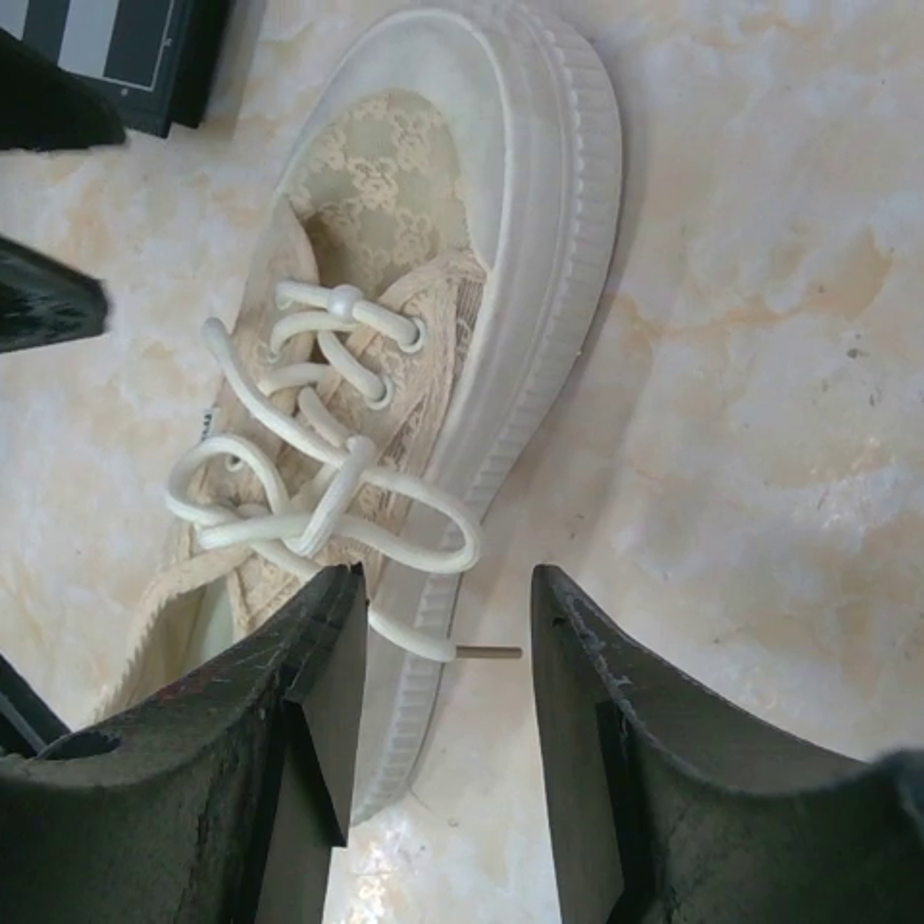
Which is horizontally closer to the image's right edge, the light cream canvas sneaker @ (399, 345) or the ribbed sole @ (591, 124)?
The ribbed sole.
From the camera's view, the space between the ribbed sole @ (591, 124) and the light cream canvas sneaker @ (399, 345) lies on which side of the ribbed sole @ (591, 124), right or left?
Left.
